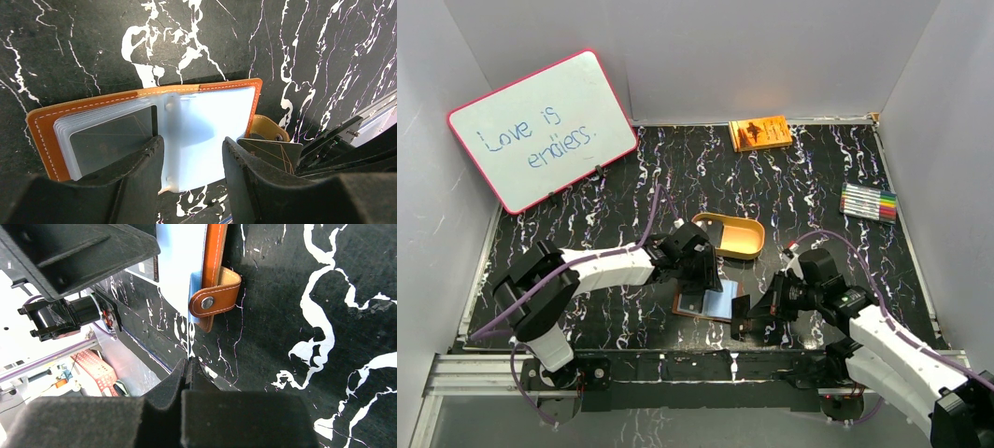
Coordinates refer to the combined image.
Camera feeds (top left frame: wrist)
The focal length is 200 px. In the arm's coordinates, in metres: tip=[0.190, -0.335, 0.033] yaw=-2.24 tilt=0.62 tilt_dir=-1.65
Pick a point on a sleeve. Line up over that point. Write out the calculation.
Sleeve: pixel (211, 117)
Going straight down, the gripper lands at: (190, 136)
Offset right in the image ≈ 0.018 m
Offset up in the image ≈ 0.011 m
Image right, in the arm's axes = (cos(yaw), sin(yaw)) = (cos(-2.24), sin(-2.24)) = (-0.620, -0.784)
Image up, in the arm's axes = (-sin(yaw), cos(yaw)) = (0.784, -0.620)
Move = offset right × image right + offset up × image up = 0.018 × (-0.620, -0.784) + 0.011 × (0.784, -0.620) = (-0.003, -0.021) m
New position = tip + move = (0.190, -0.335) + (-0.003, -0.021) = (0.187, -0.356) m
Distance to move = √((-0.003)² + (-0.021)²) = 0.021 m
Already lined up (within 0.02 m)? 0.021 ≥ 0.02, so no
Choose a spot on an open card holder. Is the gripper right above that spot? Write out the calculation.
Open card holder: pixel (44, 127)
Going straight down, the gripper lands at: (190, 136)
Offset right in the image ≈ -0.082 m
Offset up in the image ≈ 0.035 m
Image right, in the arm's axes = (cos(yaw), sin(yaw)) = (cos(-2.24), sin(-2.24)) = (-0.620, -0.784)
Image up, in the arm's axes = (-sin(yaw), cos(yaw)) = (0.784, -0.620)
Move = offset right × image right + offset up × image up = -0.082 × (-0.620, -0.784) + 0.035 × (0.784, -0.620) = (0.078, 0.043) m
New position = tip + move = (0.190, -0.335) + (0.078, 0.043) = (0.268, -0.292) m
Distance to move = √(0.078² + 0.043²) = 0.089 m
Lined up (within 0.02 m)? 0.089 ≥ 0.02, so no
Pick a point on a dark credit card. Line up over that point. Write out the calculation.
Dark credit card: pixel (274, 149)
Going straight down, the gripper lands at: (190, 136)
Offset right in the image ≈ 0.069 m
Offset up in the image ≈ -0.024 m
Image right, in the arm's axes = (cos(yaw), sin(yaw)) = (cos(-2.24), sin(-2.24)) = (-0.620, -0.784)
Image up, in the arm's axes = (-sin(yaw), cos(yaw)) = (0.784, -0.620)
Move = offset right × image right + offset up × image up = 0.069 × (-0.620, -0.784) + (-0.024) × (0.784, -0.620) = (-0.062, -0.039) m
New position = tip + move = (0.190, -0.335) + (-0.062, -0.039) = (0.128, -0.374) m
Distance to move = √((-0.062)² + (-0.039)²) = 0.073 m
Already lined up (within 0.02 m)? 0.073 ≥ 0.02, so no
